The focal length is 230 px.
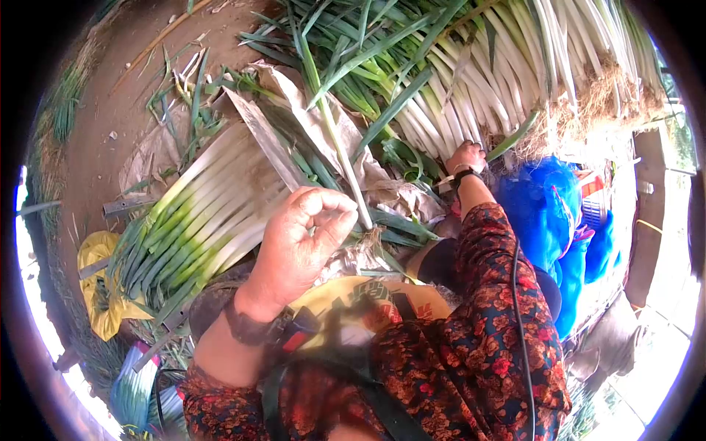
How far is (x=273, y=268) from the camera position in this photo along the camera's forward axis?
0.584 ft

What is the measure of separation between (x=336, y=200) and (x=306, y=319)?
129 mm

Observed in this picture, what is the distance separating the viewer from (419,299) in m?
0.46

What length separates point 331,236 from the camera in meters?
0.20

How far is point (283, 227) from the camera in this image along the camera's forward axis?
0.617ft

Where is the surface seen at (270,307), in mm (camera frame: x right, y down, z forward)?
(-83, 74, 185)

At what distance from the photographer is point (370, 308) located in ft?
1.52

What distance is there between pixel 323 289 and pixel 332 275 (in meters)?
0.32

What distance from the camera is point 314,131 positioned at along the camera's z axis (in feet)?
1.87

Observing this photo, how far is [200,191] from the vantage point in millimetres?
447

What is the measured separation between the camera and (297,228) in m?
0.20

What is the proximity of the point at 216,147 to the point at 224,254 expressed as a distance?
0.25 meters

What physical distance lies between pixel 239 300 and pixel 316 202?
0.12 metres

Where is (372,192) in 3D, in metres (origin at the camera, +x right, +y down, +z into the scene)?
(0.030, -0.092, 0.618)

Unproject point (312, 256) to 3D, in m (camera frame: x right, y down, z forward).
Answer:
(-0.042, 0.025, 0.188)

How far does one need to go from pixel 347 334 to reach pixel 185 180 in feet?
1.65

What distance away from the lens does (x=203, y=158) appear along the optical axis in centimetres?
40.8
